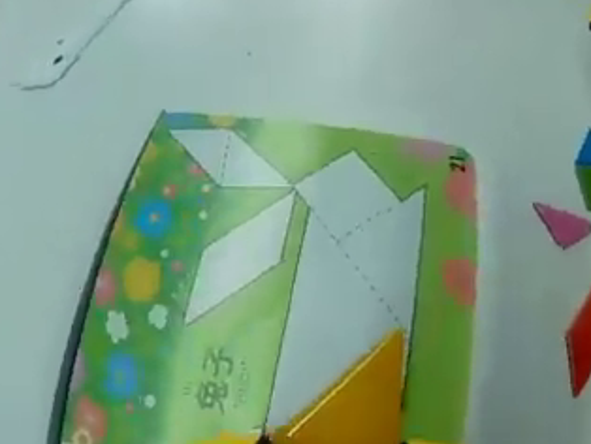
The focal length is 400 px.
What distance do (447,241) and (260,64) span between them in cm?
17.3

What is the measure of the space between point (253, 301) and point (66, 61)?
0.30 m

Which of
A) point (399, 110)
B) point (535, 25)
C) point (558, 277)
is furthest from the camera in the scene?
point (535, 25)

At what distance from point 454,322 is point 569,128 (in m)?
0.17

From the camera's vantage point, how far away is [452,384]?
0.411 ft

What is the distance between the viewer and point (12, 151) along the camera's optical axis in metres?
0.25

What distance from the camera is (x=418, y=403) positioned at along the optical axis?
0.406 ft

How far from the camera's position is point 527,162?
0.20m

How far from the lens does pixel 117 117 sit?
0.24m

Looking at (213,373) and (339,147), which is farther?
(339,147)

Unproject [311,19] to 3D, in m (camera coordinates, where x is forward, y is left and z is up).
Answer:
(0.274, -0.010, 0.154)

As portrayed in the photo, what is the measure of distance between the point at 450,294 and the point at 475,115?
0.13m

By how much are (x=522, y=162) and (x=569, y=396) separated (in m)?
0.13

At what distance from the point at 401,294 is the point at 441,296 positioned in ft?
0.05

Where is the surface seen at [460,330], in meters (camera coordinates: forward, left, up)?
(0.134, -0.061, -0.039)

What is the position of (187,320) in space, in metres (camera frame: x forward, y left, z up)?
(0.148, 0.043, -0.038)

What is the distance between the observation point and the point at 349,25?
26.7 cm

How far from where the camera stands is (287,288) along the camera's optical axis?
0.494ft

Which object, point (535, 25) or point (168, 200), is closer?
point (168, 200)

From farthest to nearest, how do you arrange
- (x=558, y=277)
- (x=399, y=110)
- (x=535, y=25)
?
1. (x=535, y=25)
2. (x=399, y=110)
3. (x=558, y=277)

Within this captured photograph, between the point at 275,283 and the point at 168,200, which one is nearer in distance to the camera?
the point at 275,283

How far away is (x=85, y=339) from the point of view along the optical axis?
0.482 ft

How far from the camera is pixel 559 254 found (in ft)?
0.55
